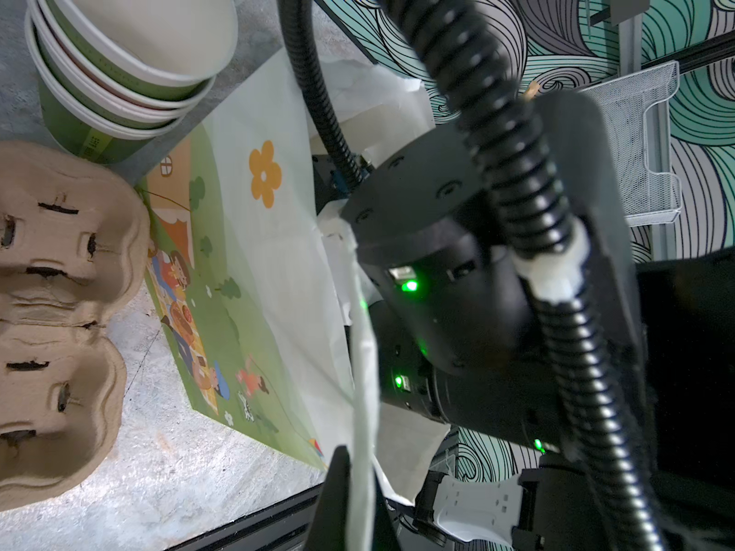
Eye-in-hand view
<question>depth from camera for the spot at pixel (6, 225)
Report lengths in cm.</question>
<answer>20.1 centimeters.</answer>
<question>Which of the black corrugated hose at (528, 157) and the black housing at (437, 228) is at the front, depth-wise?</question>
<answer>The black corrugated hose.</answer>
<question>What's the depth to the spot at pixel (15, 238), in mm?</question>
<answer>203 millimeters.</answer>
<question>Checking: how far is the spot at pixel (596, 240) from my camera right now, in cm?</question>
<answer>6.4 centimeters.</answer>
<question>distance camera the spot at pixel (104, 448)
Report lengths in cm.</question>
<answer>21.0 centimeters.</answer>
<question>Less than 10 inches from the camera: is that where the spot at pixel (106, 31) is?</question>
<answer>Yes.</answer>
